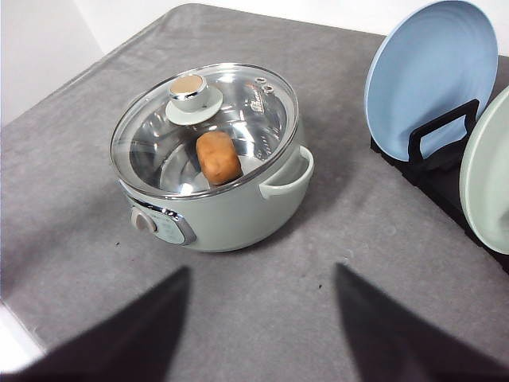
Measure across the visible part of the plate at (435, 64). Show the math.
True span: about 19.2 cm
Edge pixels: (366, 114), (494, 34)
Span in pixels = sqrt((494 - 366)^2 + (114 - 34)^2) = 151 px
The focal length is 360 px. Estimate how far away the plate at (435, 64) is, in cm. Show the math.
Depth = focal length * true span / span in pixels = 360 * 19.2 / 151 = 45.8 cm
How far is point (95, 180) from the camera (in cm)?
62.6
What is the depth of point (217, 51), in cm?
81.9
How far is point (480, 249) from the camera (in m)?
0.426
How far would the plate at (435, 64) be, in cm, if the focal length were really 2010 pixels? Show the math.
Depth = focal length * true span / span in pixels = 2010 * 19.2 / 151 = 255.6 cm
